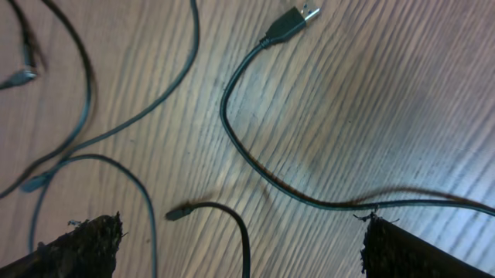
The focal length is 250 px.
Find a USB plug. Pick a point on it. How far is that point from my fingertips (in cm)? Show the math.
Where the fingertips would meet: pixel (244, 229), depth ~ 9.5 cm
USB plug: pixel (292, 22), depth ~ 18.5 cm
Forward = object depth - fingertip depth = 18.5 - 9.5 = 9.0 cm
Right of the fingertips ~ 3.5 cm
Down from the fingertips ~ -12.1 cm
Straight-line distance = sqrt(forward**2 + right**2 + down**2) = sqrt(9.0**2 + 3.5**2 + (-12.1)**2) = 15.5 cm
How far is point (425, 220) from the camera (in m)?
0.19
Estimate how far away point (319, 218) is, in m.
0.21
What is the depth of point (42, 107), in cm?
25.6
